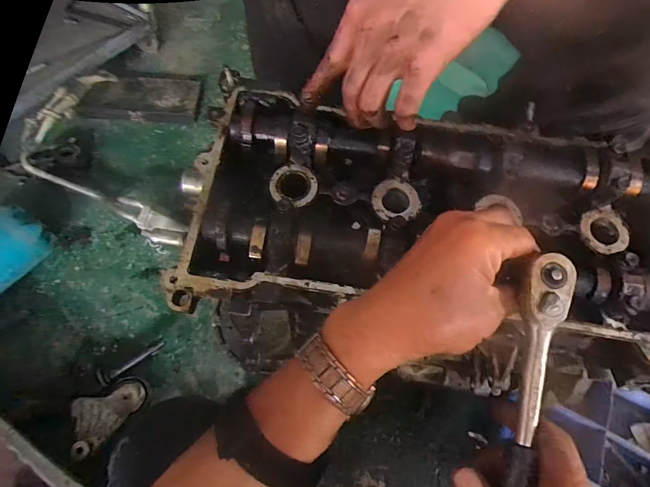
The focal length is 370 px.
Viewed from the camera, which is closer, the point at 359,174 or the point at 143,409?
the point at 359,174

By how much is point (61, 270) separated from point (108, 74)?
579 millimetres

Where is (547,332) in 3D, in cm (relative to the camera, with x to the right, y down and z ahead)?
(13.4, 5.3, 22.5)

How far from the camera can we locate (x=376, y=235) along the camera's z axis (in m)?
0.285

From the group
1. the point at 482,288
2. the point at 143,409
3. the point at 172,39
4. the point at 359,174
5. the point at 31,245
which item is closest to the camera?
the point at 482,288

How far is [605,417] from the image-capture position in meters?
0.680

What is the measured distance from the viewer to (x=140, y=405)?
67.9cm

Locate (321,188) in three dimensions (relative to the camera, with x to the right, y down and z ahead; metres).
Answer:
(-0.003, -0.047, 0.321)

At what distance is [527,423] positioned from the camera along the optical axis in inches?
8.59

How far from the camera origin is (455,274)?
0.211m

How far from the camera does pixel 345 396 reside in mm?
217

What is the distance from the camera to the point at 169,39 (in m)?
1.148

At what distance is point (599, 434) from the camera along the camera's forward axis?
636 mm

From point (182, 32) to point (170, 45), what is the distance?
0.059m

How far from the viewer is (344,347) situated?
0.220m

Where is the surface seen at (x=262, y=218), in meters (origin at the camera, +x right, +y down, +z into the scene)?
(-0.049, -0.019, 0.292)

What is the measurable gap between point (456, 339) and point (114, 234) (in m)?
0.904

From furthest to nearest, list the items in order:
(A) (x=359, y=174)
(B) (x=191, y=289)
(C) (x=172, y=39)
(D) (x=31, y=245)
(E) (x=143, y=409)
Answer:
(C) (x=172, y=39)
(D) (x=31, y=245)
(E) (x=143, y=409)
(A) (x=359, y=174)
(B) (x=191, y=289)

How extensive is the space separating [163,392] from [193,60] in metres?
1.005

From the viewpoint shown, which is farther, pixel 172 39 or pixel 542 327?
pixel 172 39

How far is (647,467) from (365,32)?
859mm

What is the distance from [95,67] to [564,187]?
115.7 cm

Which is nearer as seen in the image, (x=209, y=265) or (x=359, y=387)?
(x=359, y=387)
